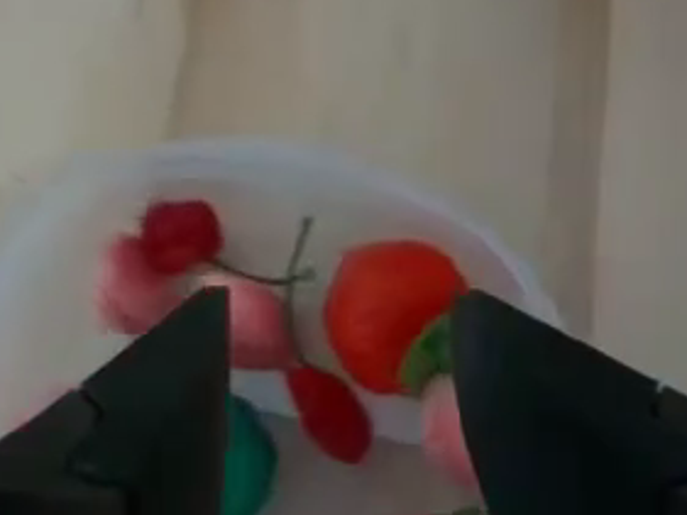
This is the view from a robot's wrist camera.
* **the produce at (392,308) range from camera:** 20.0 cm
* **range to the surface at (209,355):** 8.6 cm
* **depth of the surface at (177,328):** 9.2 cm
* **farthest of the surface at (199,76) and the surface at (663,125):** The surface at (199,76)
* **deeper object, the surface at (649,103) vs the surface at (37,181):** The surface at (37,181)
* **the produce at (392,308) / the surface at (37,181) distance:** 15.2 cm
